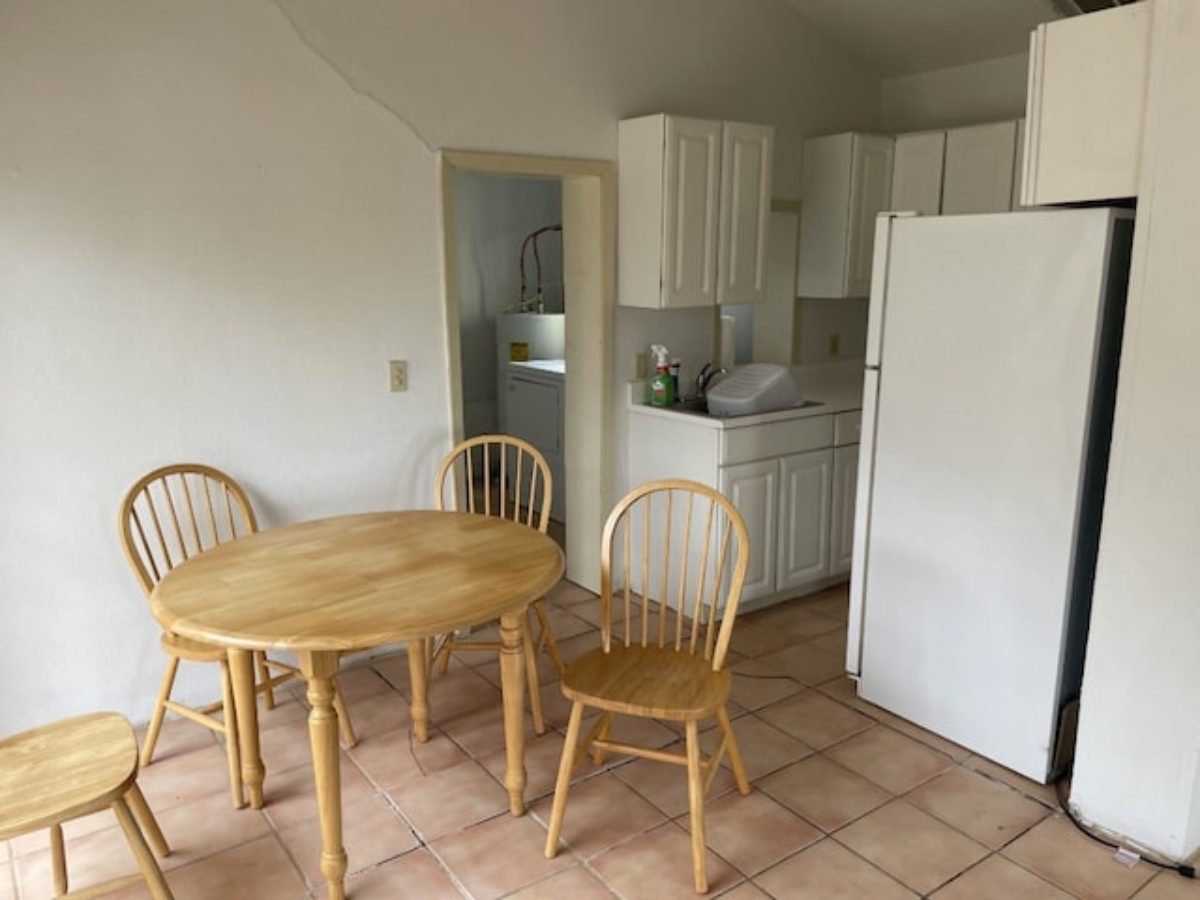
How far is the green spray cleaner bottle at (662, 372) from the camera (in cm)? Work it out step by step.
Edges: (663, 345), (661, 406)
Actual size ≈ 26.6 cm
Apparent size = √((663 - 661)² + (406 - 345)²) = 61 px
Focal length ≈ 880 px
Depth = focal length × actual size / apparent size = 880 × 26.6 / 61 = 383.7 cm
